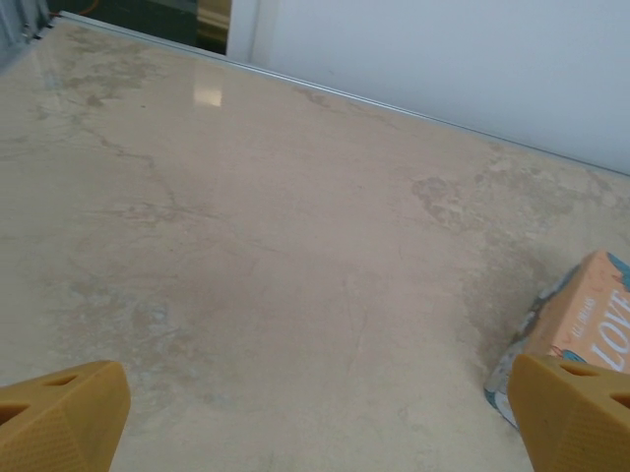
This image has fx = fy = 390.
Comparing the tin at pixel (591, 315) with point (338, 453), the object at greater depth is the tin at pixel (591, 315).
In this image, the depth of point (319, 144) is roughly eighteen inches.
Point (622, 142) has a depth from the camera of twenty-six inches.
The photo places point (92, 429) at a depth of three inches.
